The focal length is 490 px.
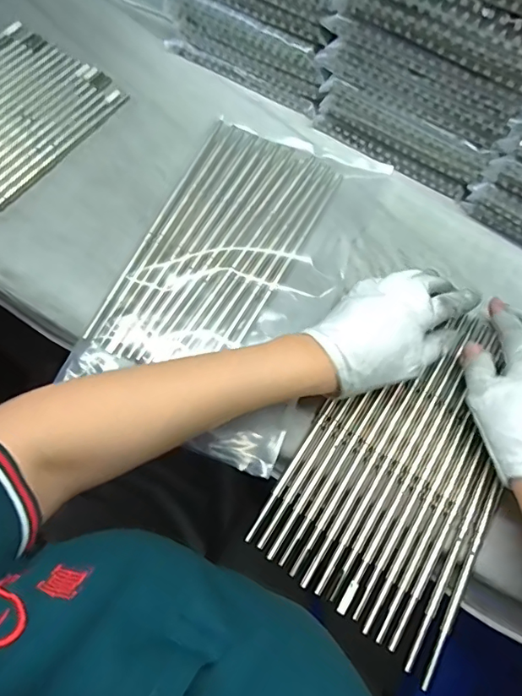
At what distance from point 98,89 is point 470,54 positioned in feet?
1.18

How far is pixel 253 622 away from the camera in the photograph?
238mm

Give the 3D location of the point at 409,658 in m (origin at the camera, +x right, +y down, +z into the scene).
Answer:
(0.100, 0.209, 0.331)

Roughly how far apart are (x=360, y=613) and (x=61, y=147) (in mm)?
487

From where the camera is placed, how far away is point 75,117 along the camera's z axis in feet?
1.63

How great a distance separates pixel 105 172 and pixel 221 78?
17.6 centimetres

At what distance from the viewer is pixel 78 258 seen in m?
0.44

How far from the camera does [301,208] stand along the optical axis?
18.57 inches

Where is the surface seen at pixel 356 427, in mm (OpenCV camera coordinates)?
(75, 63, 390)

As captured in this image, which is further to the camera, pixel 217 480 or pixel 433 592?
pixel 217 480

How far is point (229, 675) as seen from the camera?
0.21 m

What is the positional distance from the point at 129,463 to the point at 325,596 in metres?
0.16

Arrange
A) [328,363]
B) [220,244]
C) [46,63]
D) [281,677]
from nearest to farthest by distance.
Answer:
[281,677] < [328,363] < [220,244] < [46,63]

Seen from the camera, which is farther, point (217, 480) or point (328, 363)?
point (217, 480)

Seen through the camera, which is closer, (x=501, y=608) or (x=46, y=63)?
(x=501, y=608)

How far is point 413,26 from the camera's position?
1.268 ft

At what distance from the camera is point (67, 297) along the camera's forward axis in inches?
16.66

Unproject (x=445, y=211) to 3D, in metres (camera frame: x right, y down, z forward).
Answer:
(0.182, -0.135, 0.486)

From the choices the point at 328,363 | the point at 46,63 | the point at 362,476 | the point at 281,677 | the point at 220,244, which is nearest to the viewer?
the point at 281,677

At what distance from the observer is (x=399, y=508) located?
1.212ft

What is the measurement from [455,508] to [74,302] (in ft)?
1.15

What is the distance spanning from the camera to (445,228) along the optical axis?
47.6 centimetres

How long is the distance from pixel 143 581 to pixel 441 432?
0.26 m
